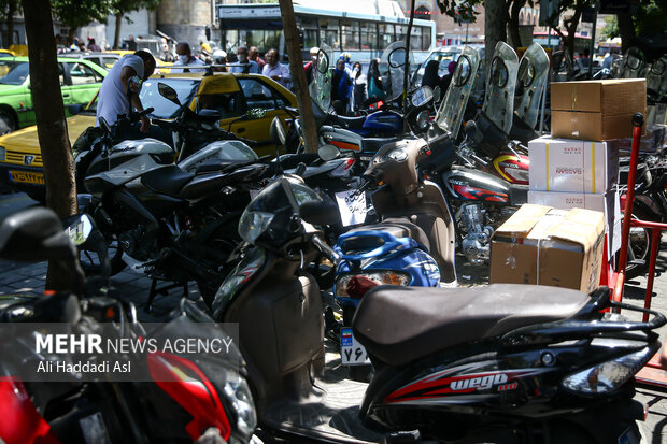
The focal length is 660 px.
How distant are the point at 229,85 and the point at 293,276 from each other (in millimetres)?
6352

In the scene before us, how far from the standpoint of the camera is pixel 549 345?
2242 mm

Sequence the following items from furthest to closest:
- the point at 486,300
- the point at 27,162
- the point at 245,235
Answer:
the point at 27,162, the point at 245,235, the point at 486,300

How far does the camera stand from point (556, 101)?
4688 mm

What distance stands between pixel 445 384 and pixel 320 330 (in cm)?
120

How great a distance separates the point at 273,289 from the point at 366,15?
2046 centimetres

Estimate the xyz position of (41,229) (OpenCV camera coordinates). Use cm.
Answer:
(-68, 2, 155)

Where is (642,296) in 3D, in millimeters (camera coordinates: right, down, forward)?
(2524, 606, 5406)

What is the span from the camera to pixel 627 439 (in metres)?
2.17

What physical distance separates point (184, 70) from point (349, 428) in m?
11.1

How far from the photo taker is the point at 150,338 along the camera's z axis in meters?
1.92

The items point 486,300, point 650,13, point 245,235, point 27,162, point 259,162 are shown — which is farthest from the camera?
point 650,13

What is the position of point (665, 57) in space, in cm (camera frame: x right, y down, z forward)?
(698, -346, 1393)

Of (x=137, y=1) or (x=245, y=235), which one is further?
(x=137, y=1)

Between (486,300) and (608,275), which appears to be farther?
(608,275)

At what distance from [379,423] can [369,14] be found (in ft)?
70.1

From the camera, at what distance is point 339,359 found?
411 centimetres

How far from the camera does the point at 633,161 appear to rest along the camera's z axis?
12.8 ft

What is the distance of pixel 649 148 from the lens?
19.6ft

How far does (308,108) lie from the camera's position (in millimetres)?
6391

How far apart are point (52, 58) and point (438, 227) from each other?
2.70m

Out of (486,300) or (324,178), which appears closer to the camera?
(486,300)

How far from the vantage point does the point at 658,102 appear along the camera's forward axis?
1117 cm
